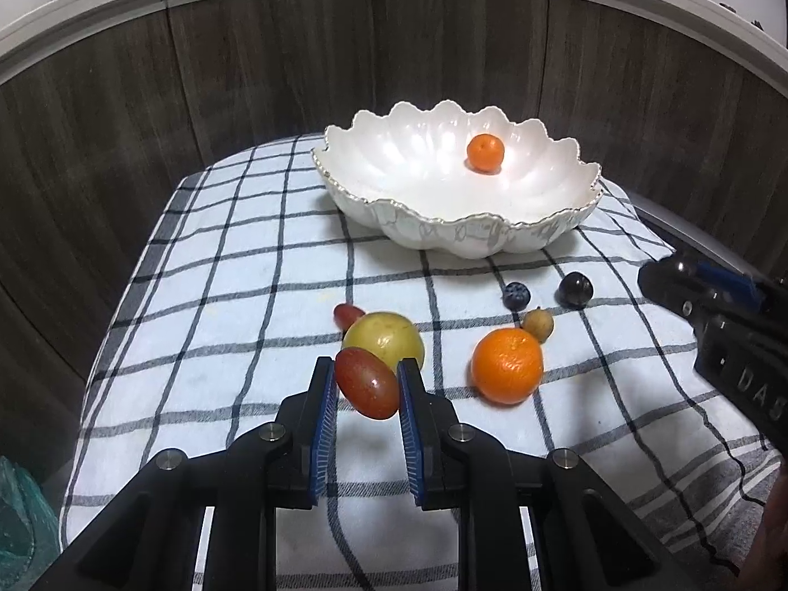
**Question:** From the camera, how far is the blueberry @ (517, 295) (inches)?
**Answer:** Approx. 9.2 inches

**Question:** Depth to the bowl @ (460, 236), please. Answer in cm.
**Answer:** Approx. 22.7 centimeters

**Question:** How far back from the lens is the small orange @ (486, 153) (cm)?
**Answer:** Approx. 36.0 centimeters

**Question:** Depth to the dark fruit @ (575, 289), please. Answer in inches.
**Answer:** Approx. 8.9 inches

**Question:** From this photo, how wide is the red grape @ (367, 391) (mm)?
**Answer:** Approx. 17 millimeters

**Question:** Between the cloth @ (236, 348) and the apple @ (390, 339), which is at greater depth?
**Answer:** The cloth

